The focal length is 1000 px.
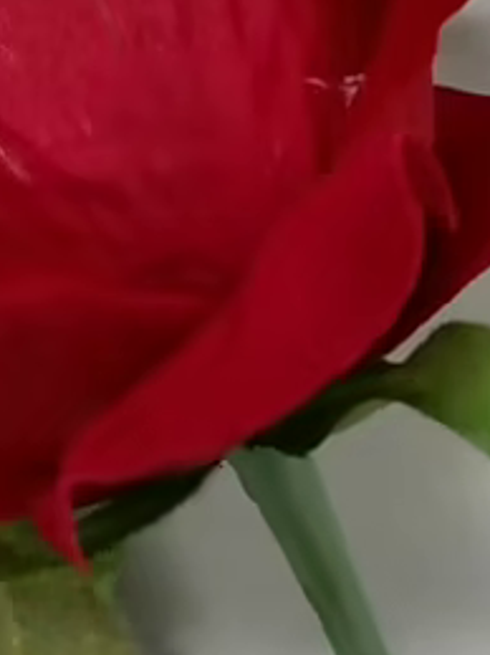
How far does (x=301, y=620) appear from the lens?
0.416 feet

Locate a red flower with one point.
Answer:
(94, 120)

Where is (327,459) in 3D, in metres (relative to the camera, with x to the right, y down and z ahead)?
(0.010, 0.016, 0.127)

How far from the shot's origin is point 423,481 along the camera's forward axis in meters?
0.127

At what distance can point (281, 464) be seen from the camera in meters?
0.127

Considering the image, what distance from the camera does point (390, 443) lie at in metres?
0.127

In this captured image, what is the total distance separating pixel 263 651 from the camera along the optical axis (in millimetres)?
127

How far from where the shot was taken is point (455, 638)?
4.94 inches

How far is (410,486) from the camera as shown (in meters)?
0.127

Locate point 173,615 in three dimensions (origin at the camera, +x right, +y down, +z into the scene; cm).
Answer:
(-0.9, 3.6, 12.8)

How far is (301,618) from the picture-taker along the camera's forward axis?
12.7 centimetres
